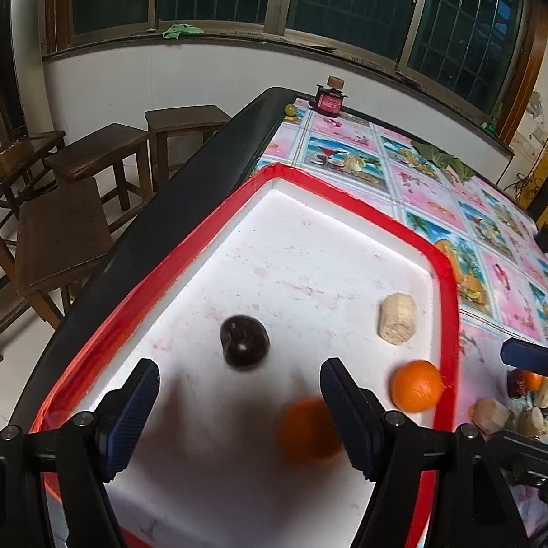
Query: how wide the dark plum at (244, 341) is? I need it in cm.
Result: 2.6 centimeters.
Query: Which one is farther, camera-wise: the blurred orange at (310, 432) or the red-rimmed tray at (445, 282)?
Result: The red-rimmed tray.
